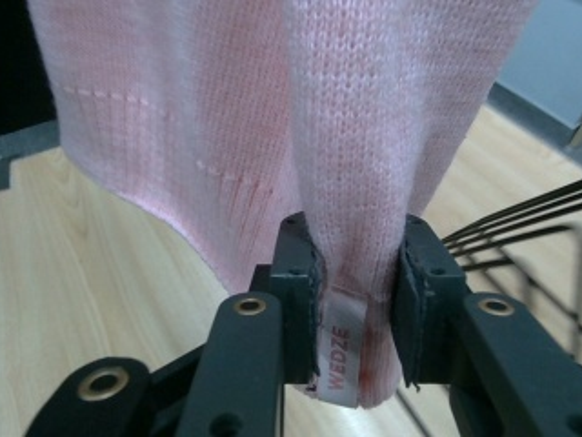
Query: Give me the depth of the spot at (x=339, y=286).
Result: approximately 9.3 centimetres
Query: Tell me the distance between the spot at (x=491, y=117) and the spot at (x=13, y=228).
Result: approximately 52.0 centimetres
Query: Give the 3D distance separating the spot at (x=291, y=257) and the spot at (x=462, y=261).
Result: approximately 29.1 centimetres
